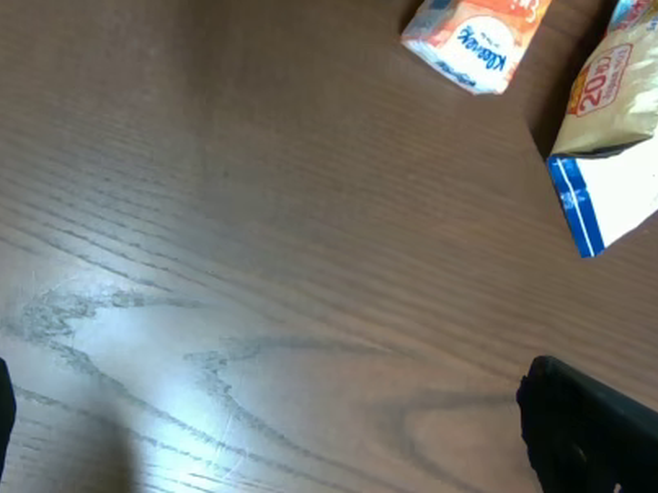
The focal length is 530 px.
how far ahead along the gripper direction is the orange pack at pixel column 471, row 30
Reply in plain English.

Approximately 18.6 centimetres.

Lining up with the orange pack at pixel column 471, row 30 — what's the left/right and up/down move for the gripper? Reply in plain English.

Move the gripper 9.8 centimetres right and 3.5 centimetres up.

